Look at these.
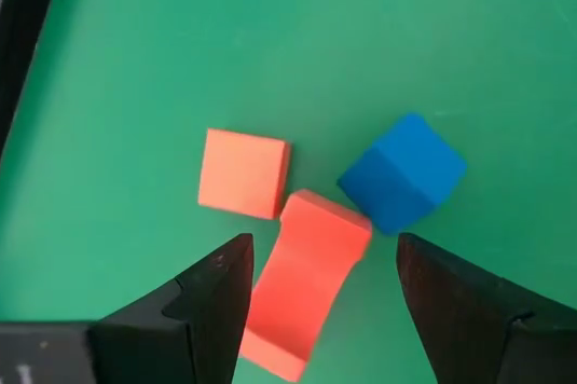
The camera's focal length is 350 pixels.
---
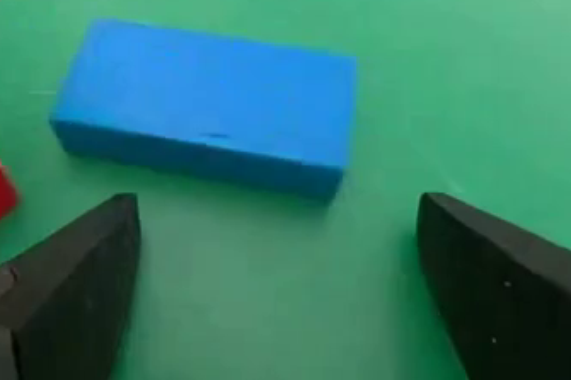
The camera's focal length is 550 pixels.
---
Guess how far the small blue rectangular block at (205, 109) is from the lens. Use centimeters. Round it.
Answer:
11 cm
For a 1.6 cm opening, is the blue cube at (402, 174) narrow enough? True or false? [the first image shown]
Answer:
false
